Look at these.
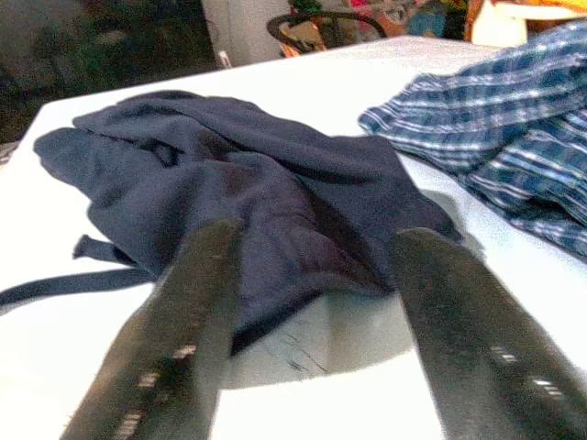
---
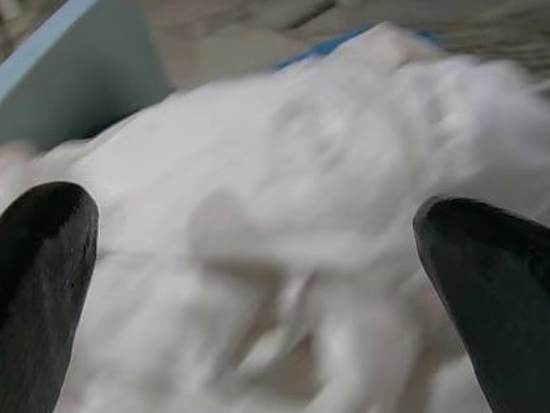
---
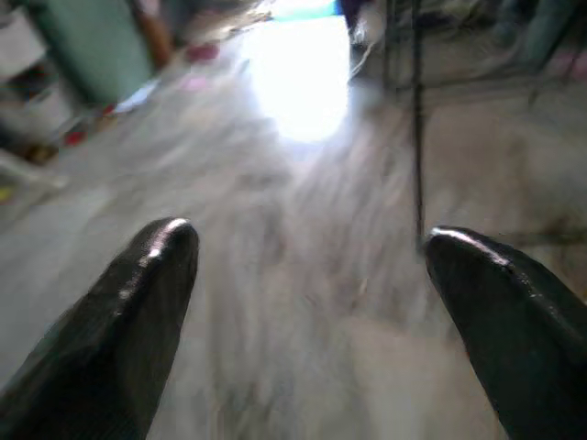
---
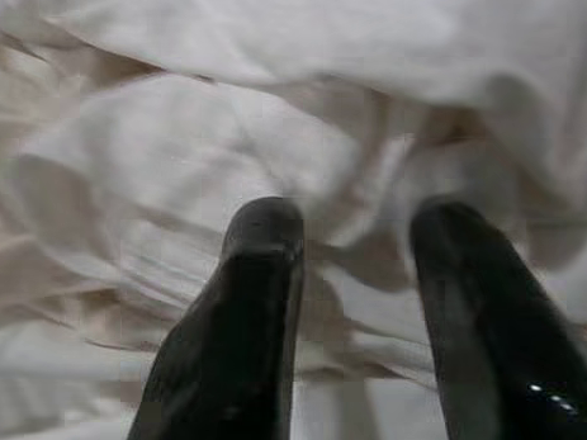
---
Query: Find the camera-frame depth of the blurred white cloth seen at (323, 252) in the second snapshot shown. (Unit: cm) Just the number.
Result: 14.8
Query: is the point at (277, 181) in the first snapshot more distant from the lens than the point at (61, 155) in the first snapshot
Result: nope
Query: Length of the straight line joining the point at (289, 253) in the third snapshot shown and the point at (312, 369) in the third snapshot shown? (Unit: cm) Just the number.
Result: 31.9
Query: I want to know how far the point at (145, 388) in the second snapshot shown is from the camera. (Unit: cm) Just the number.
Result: 14.8
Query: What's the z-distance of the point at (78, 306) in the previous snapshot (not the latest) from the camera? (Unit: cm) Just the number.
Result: 6.3
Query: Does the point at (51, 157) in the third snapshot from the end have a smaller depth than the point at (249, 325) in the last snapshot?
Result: nope
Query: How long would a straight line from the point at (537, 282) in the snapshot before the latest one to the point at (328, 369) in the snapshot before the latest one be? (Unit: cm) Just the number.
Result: 79.9
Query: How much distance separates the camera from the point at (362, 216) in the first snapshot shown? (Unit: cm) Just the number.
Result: 23.6
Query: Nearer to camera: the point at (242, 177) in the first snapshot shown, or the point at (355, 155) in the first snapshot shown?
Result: point at (242, 177) in the first snapshot shown
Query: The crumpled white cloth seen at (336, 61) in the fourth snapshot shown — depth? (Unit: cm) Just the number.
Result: 9.4
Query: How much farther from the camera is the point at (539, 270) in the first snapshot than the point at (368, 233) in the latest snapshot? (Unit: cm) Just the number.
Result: 9.0
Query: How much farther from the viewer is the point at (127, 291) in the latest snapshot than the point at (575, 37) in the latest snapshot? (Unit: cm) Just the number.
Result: 5.1
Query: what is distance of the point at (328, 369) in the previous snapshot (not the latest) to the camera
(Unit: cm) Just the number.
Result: 80.7
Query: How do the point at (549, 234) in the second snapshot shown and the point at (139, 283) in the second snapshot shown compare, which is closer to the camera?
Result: point at (549, 234) in the second snapshot shown
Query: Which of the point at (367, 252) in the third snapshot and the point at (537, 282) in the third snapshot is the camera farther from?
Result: point at (367, 252) in the third snapshot
